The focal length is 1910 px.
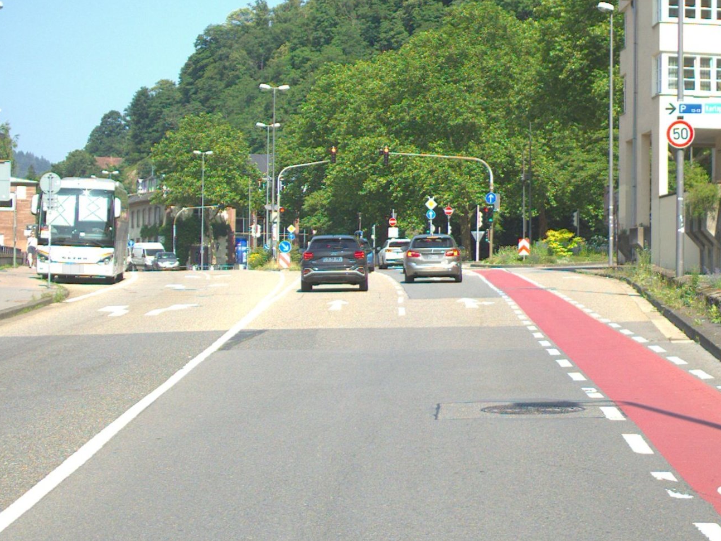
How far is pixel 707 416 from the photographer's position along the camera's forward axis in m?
15.1

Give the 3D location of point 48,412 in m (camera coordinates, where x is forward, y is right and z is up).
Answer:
(16.37, -2.66, -1.20)

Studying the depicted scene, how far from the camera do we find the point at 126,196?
64.3 metres

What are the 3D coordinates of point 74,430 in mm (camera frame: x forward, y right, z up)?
(14789, -2204, -1228)

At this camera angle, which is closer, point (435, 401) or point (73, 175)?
point (435, 401)

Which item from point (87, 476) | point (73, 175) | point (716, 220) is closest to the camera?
point (87, 476)

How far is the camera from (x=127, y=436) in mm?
14202

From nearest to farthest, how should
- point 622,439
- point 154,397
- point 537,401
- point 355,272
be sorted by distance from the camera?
point 622,439
point 537,401
point 154,397
point 355,272

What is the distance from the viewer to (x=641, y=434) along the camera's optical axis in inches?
539

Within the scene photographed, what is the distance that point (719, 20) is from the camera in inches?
2803

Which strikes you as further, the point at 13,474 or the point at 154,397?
the point at 154,397

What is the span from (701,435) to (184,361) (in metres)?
9.83

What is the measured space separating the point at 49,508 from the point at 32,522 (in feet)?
1.50

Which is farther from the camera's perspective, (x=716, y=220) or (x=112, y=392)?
(x=716, y=220)

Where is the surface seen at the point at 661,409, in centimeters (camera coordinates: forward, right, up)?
(1565, 247, -113)

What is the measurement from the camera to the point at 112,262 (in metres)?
63.7

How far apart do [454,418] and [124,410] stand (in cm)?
302

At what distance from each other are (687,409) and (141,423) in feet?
14.5

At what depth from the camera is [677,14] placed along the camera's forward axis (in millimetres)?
71560

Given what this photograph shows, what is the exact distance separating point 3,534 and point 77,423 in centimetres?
573

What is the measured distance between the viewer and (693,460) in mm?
12406

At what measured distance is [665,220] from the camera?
74.2 metres

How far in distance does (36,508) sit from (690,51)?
62642 mm
